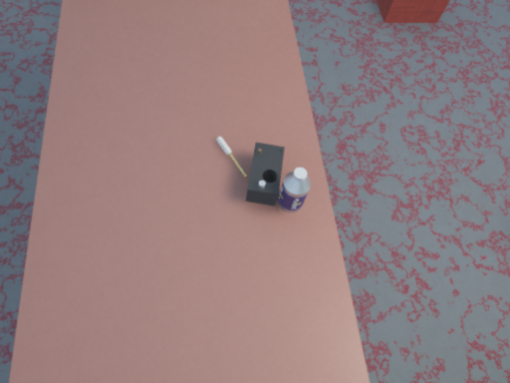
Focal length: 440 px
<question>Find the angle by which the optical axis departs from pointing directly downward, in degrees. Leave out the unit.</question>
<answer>29</answer>
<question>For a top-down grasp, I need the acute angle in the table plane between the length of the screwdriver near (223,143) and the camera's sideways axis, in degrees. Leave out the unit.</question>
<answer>57</answer>
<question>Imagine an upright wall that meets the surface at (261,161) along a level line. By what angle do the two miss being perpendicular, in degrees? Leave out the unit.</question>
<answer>0</answer>
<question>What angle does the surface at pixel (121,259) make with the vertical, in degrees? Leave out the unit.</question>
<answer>90</answer>
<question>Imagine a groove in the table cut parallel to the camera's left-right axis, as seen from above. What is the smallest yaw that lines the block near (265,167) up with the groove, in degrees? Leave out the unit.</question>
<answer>82</answer>
